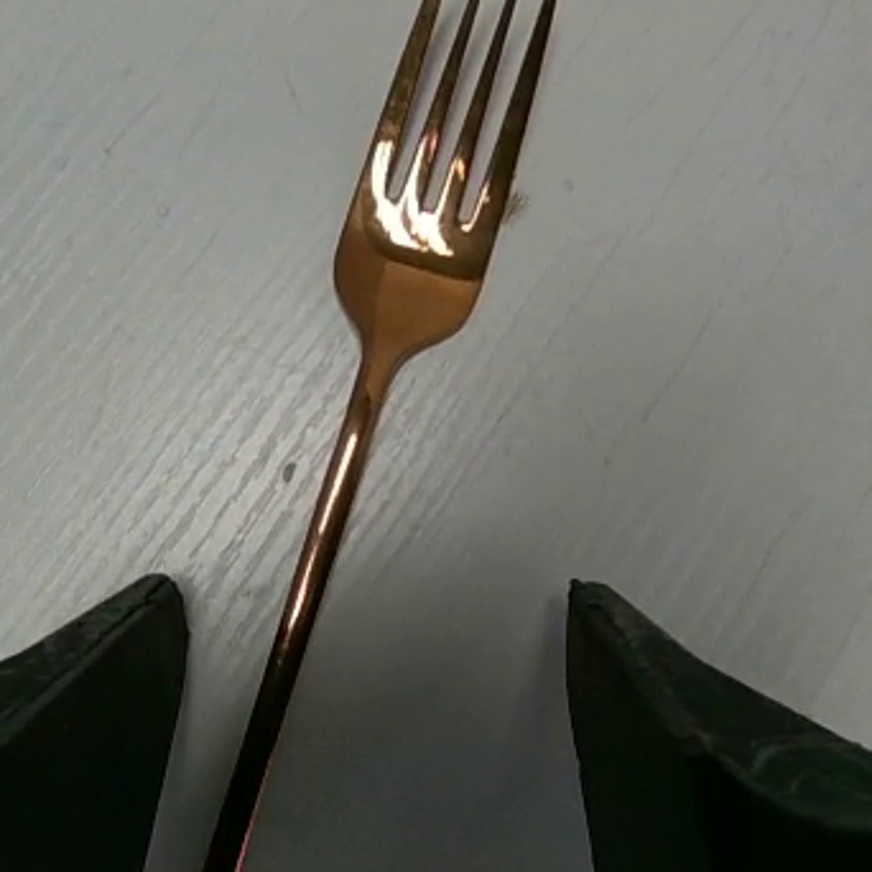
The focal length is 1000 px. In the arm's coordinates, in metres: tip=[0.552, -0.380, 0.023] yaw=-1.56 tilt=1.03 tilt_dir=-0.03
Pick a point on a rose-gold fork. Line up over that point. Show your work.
Rose-gold fork: at (414, 256)
Where the gripper would land: (372, 602)
Error right in the image ~ 0.006 m
Error up in the image ~ 0.055 m
Image right, in the arm's axes = (cos(yaw), sin(yaw)) = (cos(-1.56), sin(-1.56)) = (0.011, -1.000)
Image up, in the arm's axes = (-sin(yaw), cos(yaw)) = (1.000, 0.011)
Move = error right * image right + error up * image up = 0.006 * (0.011, -1.000) + 0.055 * (1.000, 0.011) = (0.055, -0.005) m
Goal = tip + move = (0.552, -0.380) + (0.055, -0.005) = (0.607, -0.385) m
Distance to move = sqrt(0.055**2 + (-0.005)**2) = 0.055 m
Lined up before the move (within 0.02 m)? 0.055 >= 0.02, so no
